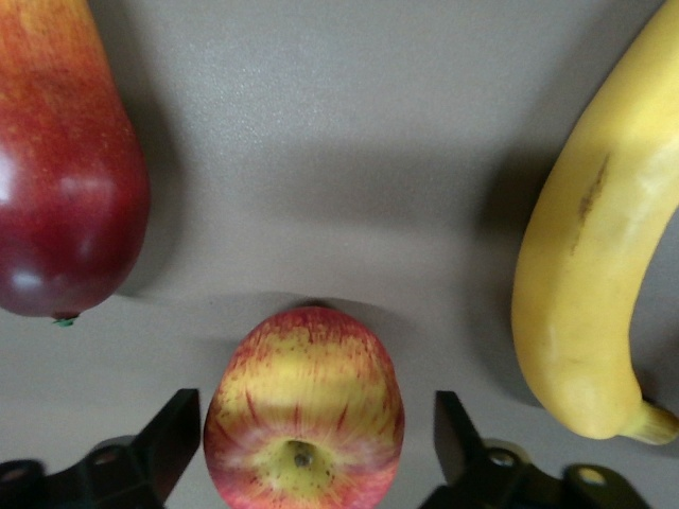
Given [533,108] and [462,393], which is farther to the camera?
[462,393]

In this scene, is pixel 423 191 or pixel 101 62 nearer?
pixel 101 62

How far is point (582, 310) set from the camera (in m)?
0.14

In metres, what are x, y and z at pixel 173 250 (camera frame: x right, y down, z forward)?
(-0.074, -0.004, 0.179)

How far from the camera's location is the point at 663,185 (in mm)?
128

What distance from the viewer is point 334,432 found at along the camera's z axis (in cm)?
12.6

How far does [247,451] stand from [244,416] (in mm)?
12

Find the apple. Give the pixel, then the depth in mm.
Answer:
[303, 413], 125 mm

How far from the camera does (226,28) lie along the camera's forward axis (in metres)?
0.15

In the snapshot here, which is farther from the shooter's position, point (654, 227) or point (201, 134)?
point (201, 134)

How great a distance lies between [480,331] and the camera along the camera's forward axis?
0.603 feet

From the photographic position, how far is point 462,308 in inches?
7.13

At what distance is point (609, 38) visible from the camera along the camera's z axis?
0.495 ft

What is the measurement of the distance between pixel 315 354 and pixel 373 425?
29mm

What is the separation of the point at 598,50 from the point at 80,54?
0.589ft

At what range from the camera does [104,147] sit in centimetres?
12.9

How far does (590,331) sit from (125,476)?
0.15 metres

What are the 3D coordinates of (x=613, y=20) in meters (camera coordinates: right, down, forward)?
(0.099, -0.087, 0.149)
